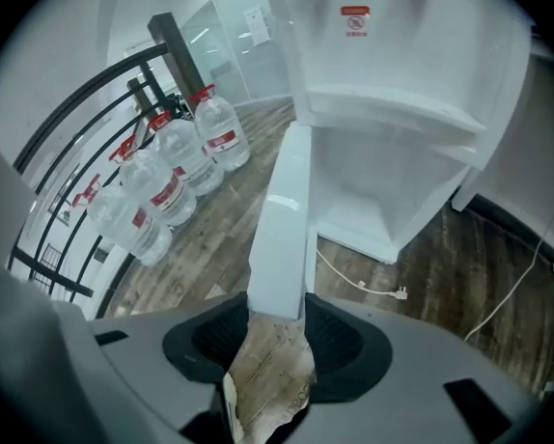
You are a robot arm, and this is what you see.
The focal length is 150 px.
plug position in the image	(401,293)
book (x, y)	not in the image
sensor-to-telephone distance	not in view
